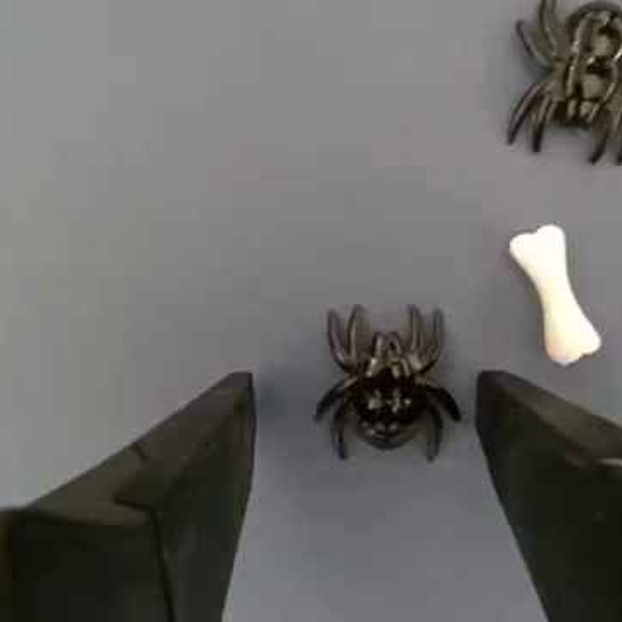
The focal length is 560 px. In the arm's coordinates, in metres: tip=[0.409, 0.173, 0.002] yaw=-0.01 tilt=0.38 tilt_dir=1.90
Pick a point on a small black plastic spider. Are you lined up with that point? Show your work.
Small black plastic spider: at (387, 384)
Going straight down, the gripper lands at: (369, 405)
Error right in the picture ≈ 0.004 m
Error up in the picture ≈ 0.004 m
Picture right, in the arm's axes = (cos(yaw), sin(yaw)) = (cos(-0.01), sin(-0.01)) = (1.000, -0.010)
Picture up, in the arm's axes = (-sin(yaw), cos(yaw)) = (0.010, 1.000)
Move = error right × picture right + error up × picture up = 0.004 × (1.000, -0.010) + 0.004 × (0.010, 1.000) = (0.004, 0.004) m
Goal = tip + move = (0.409, 0.173) + (0.004, 0.004) = (0.413, 0.177) m
Distance to move = √(0.004² + 0.004²) = 0.006 m
Lined up (within 0.02 m)? 0.006 < 0.02, so yes
